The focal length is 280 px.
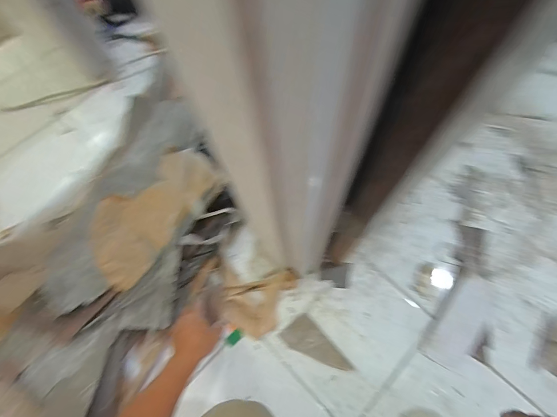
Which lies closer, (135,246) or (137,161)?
(135,246)

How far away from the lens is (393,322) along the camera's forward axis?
0.640 metres

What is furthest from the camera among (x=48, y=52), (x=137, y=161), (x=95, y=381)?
(x=48, y=52)

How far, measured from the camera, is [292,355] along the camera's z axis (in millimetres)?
626

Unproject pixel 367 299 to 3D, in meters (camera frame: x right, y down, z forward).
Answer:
(0.209, 0.215, 0.668)

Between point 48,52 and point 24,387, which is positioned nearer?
point 24,387

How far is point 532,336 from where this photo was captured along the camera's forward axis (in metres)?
0.607

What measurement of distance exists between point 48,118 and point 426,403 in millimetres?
1370

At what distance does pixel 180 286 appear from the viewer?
65.6 cm

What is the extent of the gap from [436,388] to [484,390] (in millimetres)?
102

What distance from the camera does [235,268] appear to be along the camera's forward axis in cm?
70.0

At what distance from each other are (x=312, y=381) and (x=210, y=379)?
0.221 metres

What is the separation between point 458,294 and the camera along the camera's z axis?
0.631m

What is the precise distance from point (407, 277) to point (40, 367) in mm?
824

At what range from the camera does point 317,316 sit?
658 millimetres

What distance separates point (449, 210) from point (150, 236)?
0.745 meters

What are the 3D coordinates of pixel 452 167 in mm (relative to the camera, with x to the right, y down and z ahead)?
(469, -111, 762)

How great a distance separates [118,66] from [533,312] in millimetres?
1427

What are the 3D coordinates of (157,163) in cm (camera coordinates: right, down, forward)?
(-31.3, -11.6, 73.0)

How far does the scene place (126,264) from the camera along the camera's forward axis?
64.5 cm

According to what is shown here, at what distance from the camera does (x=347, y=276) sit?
2.253 feet

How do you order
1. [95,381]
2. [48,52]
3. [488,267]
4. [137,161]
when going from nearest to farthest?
[95,381] → [488,267] → [137,161] → [48,52]
